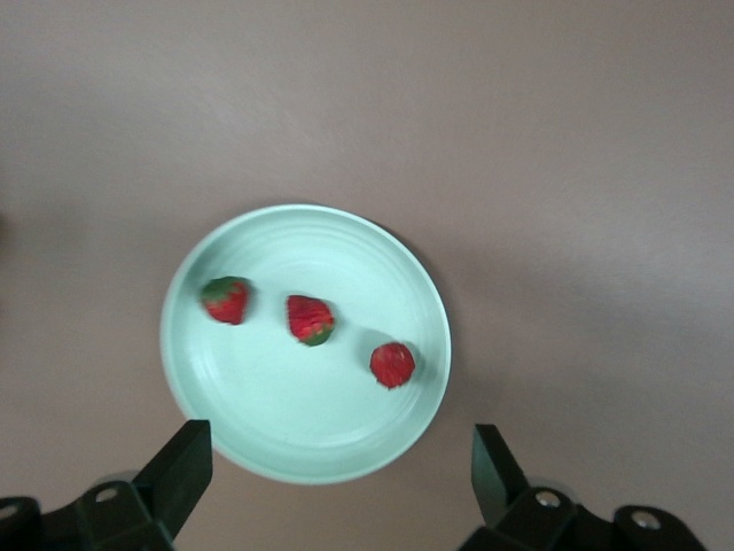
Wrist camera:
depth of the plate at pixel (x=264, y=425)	0.34 m
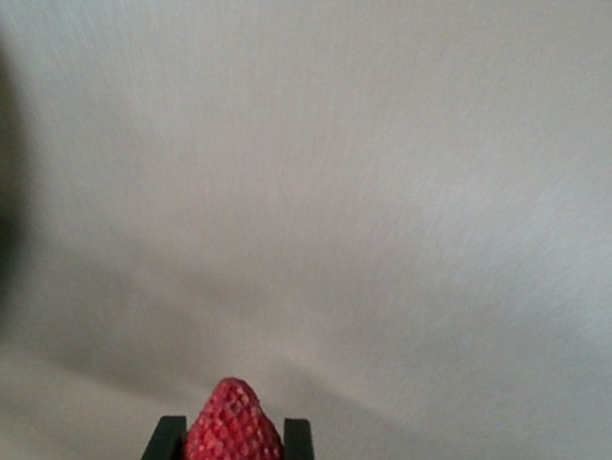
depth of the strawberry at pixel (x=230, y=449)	0.13 m
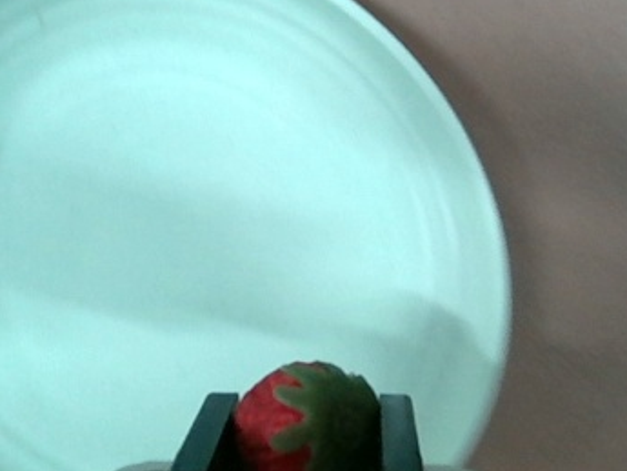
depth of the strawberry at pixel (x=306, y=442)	0.14 m
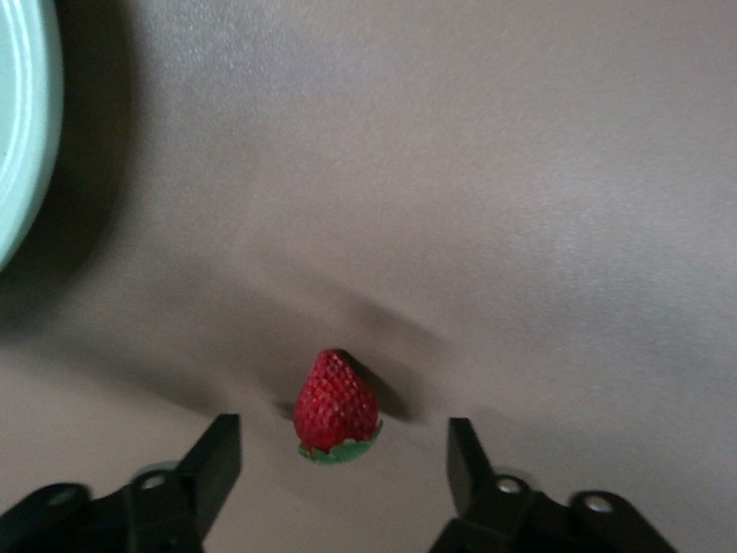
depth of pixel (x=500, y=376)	0.17 m
